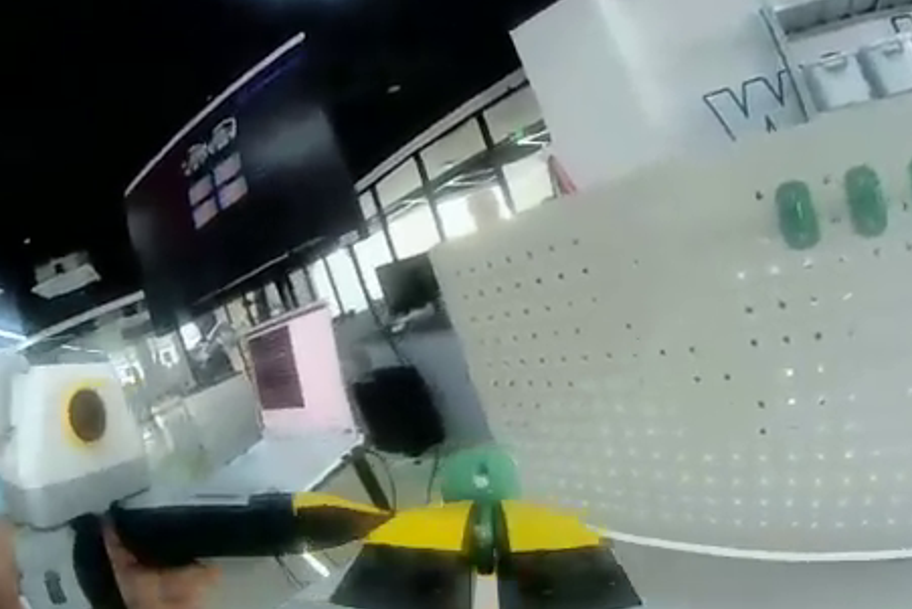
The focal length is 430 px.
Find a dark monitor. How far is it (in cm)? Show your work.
Location: (409, 288)
Endpoints: (401, 262), (416, 308)
Size in the image = sqrt((416 - 401)^2 + (308 - 262)^2) = 48 px
True size ≈ 36.4 cm
Depth = focal length * true size / size in the image = 430 * 36.4 / 48 = 326.1 cm
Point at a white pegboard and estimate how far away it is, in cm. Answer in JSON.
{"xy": [698, 381], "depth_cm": 30.5}
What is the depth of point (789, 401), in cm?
25.3
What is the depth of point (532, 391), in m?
0.44
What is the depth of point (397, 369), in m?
2.70
